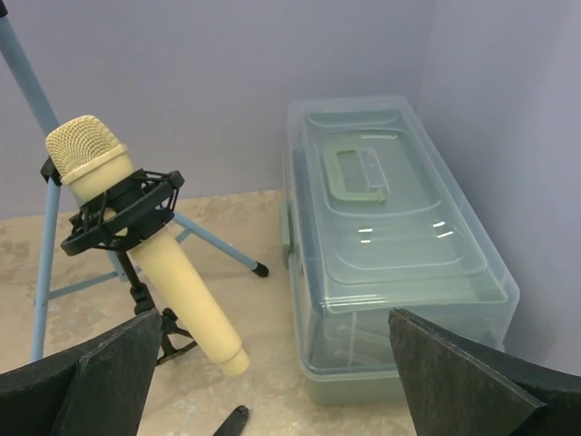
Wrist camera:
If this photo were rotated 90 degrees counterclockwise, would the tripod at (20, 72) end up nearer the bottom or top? Bottom
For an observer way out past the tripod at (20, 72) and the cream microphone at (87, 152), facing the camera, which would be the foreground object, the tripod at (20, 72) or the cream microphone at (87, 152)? The tripod
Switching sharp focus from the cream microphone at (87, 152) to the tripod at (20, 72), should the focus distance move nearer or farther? Farther
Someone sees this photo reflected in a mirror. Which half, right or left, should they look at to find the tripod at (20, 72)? Right
